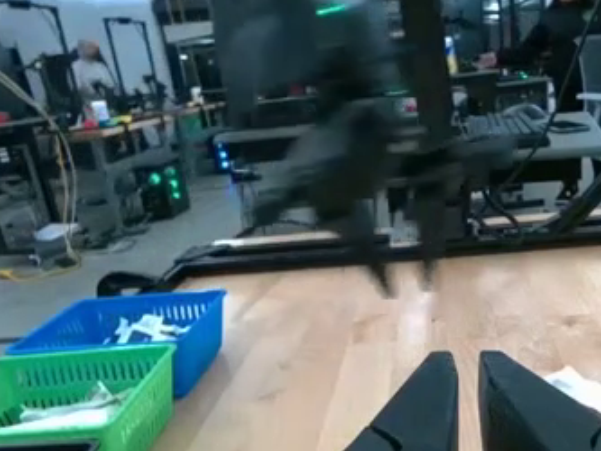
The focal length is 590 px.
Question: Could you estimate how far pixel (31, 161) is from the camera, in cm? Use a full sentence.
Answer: The distance from the camera to pixel (31, 161) is 455 cm.

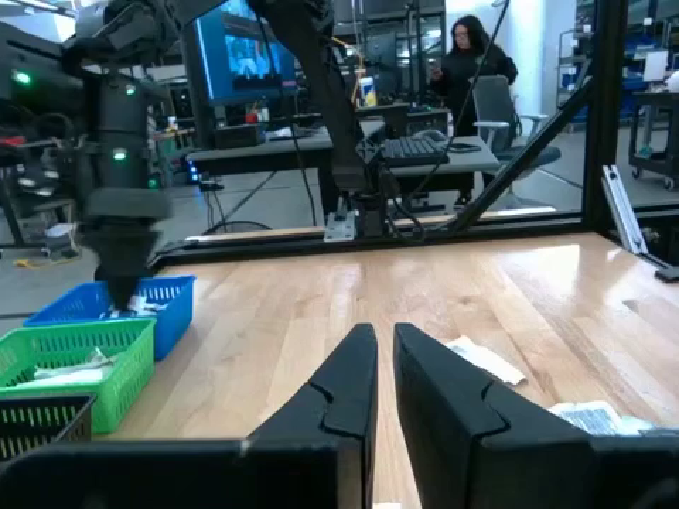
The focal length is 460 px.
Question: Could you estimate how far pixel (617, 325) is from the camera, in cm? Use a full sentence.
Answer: The distance from the camera to pixel (617, 325) is 46 cm.

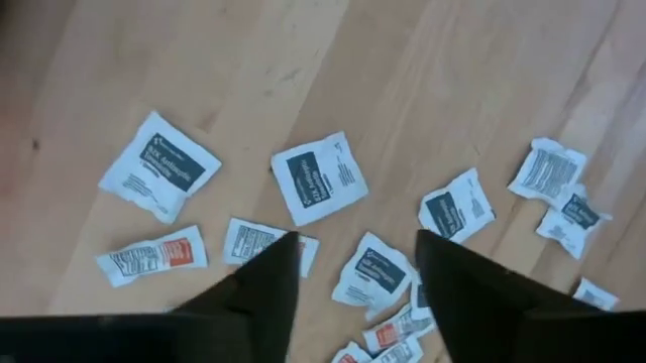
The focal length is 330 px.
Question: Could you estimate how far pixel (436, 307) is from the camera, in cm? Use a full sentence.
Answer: The distance from the camera to pixel (436, 307) is 9 cm.

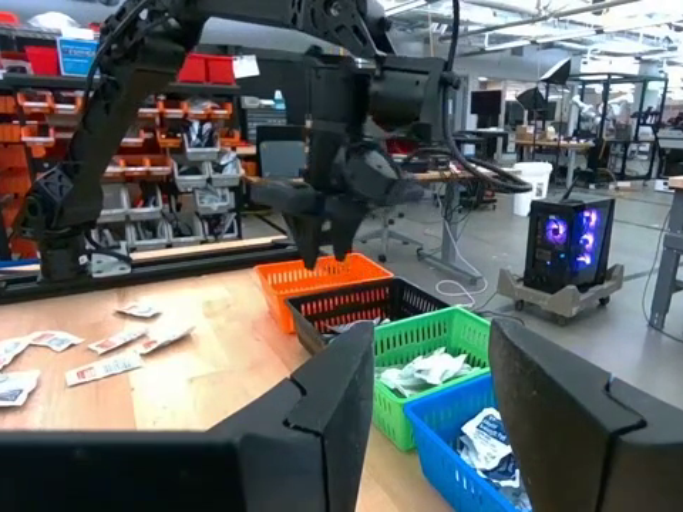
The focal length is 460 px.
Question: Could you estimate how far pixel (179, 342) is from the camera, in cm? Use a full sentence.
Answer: The distance from the camera to pixel (179, 342) is 53 cm.

